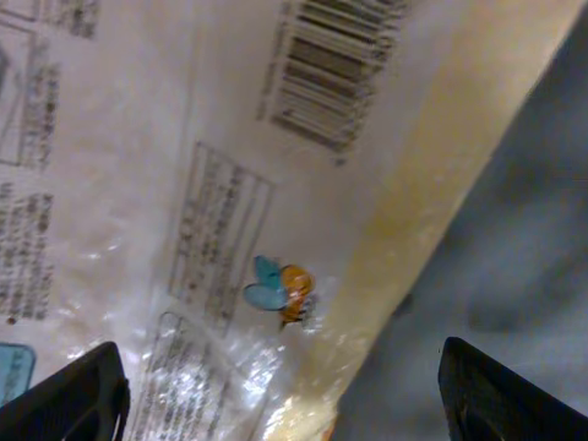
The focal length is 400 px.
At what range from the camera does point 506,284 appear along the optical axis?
10.1cm

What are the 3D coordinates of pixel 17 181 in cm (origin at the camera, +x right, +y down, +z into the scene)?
(-6.6, -0.9, 9.2)

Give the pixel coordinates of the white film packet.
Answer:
(112, 221)

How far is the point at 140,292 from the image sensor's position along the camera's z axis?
101mm

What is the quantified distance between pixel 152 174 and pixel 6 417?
2.11 inches

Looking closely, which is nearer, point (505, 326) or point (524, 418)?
point (524, 418)

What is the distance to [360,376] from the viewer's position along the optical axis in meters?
0.117

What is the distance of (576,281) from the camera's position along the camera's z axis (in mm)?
98

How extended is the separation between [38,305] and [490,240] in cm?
11.7

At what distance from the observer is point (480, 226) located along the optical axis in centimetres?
9.8

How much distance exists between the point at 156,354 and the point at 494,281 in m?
0.090

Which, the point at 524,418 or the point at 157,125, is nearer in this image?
the point at 524,418

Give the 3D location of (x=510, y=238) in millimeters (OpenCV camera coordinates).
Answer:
(53, 4, 98)

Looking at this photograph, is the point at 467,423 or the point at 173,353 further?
the point at 173,353

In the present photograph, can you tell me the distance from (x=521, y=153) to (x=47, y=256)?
0.385 feet

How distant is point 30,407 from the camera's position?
63mm

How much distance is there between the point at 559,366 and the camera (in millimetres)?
105

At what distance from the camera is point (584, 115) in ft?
0.285

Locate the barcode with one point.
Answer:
(338, 61)
